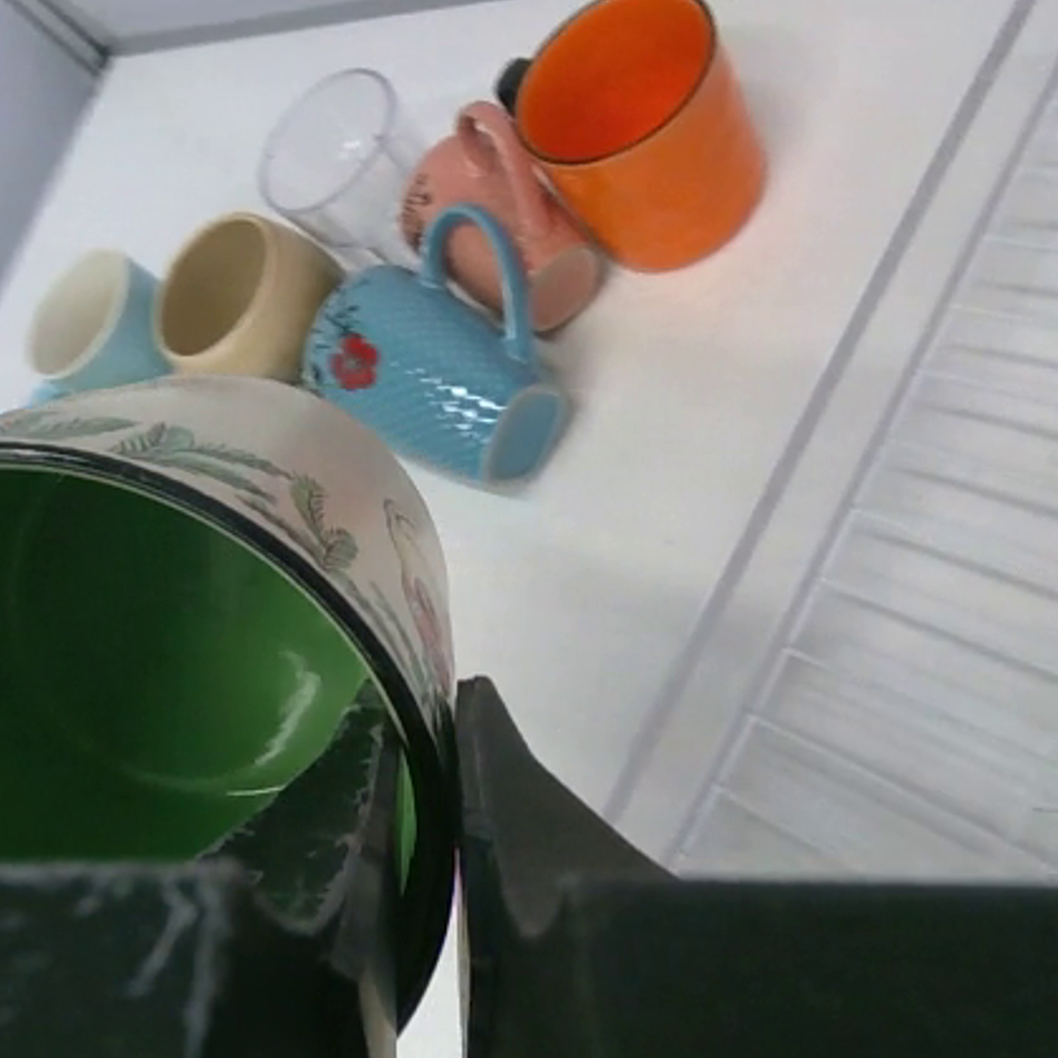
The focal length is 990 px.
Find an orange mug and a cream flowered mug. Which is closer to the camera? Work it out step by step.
Orange mug: pixel (630, 104), depth: about 44.7 cm
Cream flowered mug: pixel (69, 627), depth: about 17.8 cm
Compare the depths: 17.8 < 44.7
Closer to the camera: cream flowered mug
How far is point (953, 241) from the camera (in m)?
0.39
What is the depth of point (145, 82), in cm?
80.4
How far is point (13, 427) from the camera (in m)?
0.12
